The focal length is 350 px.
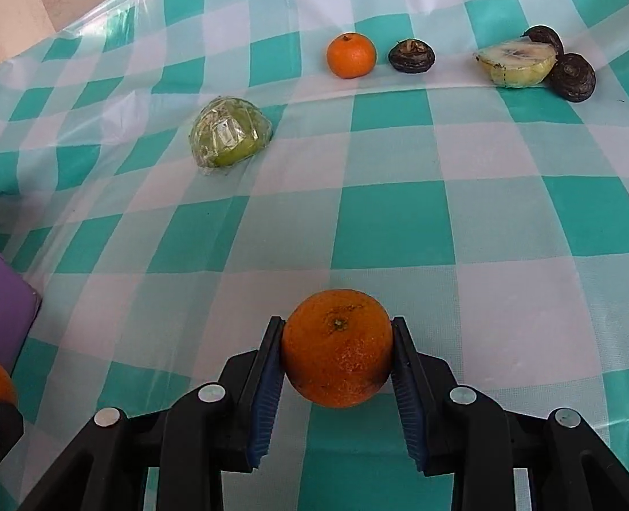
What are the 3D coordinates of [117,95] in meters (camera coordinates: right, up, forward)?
(-0.226, 0.177, 0.324)

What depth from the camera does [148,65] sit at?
354mm

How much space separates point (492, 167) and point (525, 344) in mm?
106

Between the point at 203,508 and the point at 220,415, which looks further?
the point at 220,415

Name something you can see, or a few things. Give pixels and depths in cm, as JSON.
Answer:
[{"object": "wrapped green fruit", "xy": [228, 138], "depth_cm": 22.5}, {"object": "cut pale fruit", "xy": [517, 64], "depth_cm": 19.5}]

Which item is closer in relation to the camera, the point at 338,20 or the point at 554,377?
the point at 554,377

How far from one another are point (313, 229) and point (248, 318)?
57mm

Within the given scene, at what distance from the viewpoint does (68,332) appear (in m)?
0.185

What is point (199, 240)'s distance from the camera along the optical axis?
20.1cm

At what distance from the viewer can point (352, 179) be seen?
199mm

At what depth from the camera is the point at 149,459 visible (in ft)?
0.222

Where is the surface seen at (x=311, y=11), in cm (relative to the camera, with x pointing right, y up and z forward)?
(-0.6, 25.0, 30.0)

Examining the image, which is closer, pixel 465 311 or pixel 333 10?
pixel 465 311

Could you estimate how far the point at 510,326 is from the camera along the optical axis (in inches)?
4.83

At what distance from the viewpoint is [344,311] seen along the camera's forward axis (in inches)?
4.07

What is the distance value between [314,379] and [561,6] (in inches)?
14.59

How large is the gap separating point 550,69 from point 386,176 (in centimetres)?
16.7

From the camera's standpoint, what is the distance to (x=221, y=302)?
0.552ft
